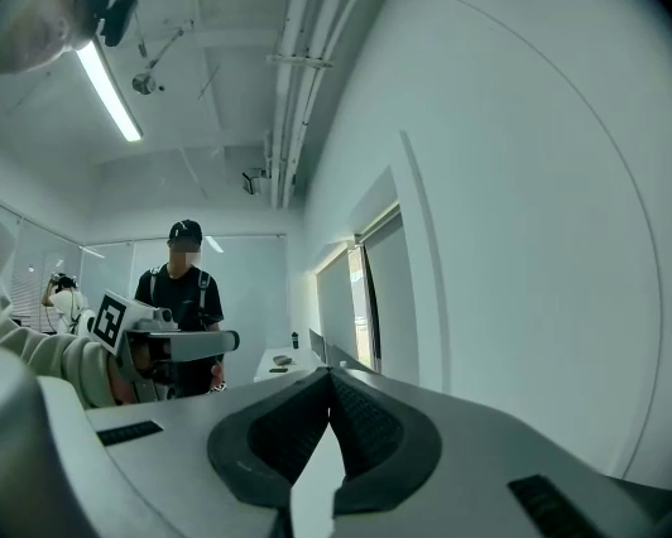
Question: I'm trying to figure out if the spot at (437, 144) or the spot at (316, 299) is closer to the camera. Which?
Answer: The spot at (437, 144).

Question: What depth would a depth sensor at the camera report for the spot at (230, 354)?
Answer: 7 feet.

Question: Q: distance between the spot at (294, 190) and the spot at (437, 144)?
Answer: 9 feet.

